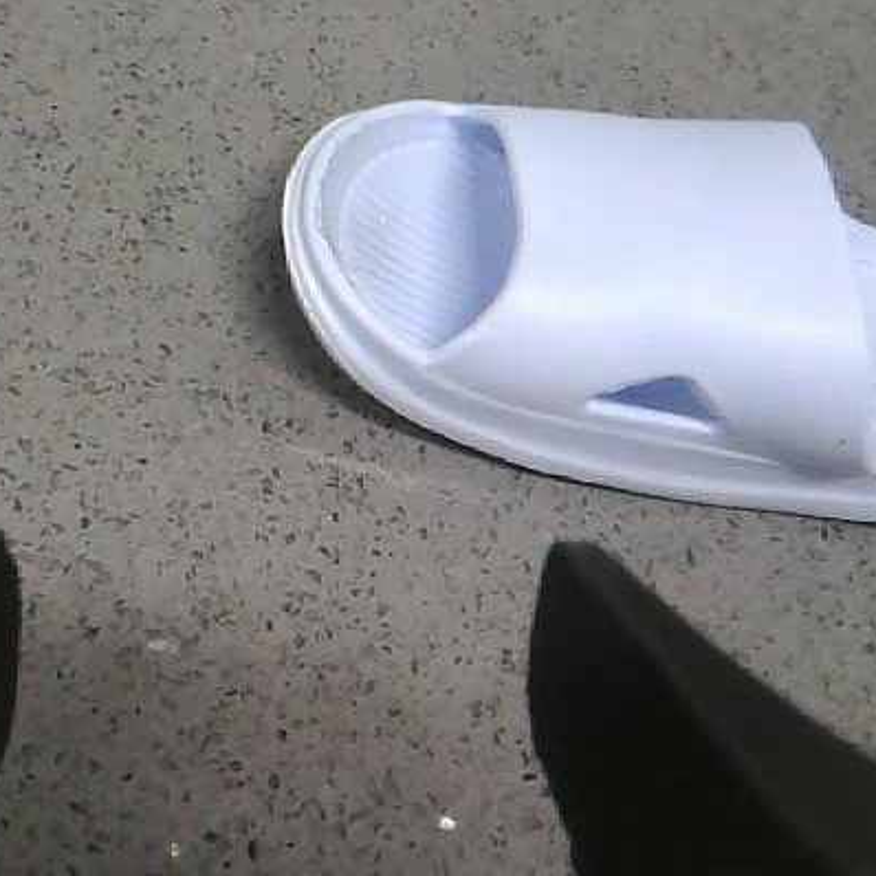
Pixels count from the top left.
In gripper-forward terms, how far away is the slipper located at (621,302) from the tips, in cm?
~11.9 cm.
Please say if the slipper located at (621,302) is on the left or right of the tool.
Right.
